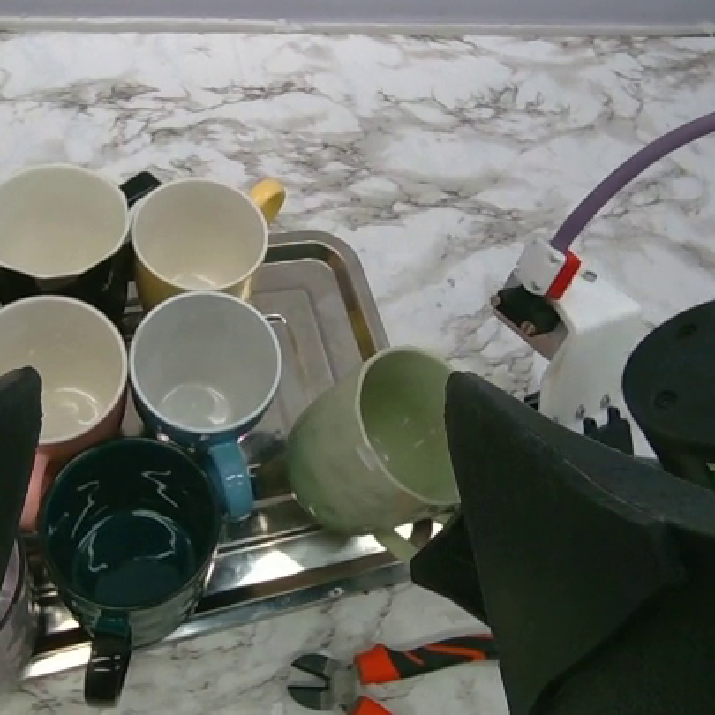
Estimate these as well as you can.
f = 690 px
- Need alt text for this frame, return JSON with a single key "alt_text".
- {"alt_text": "Wrist-camera view of several colored mugs on a metal tray on a marble-patterned surface, with black gripper fingers in the foreground."}
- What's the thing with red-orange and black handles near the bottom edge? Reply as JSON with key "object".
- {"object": "cutting pliers"}
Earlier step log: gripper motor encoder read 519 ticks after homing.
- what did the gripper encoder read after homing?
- 519 ticks
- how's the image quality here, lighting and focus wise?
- Lighting is adequate with some glare on the shiny metal, and the image is slightly soft but readable.
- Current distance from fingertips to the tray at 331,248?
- About 39.5 centimeters.
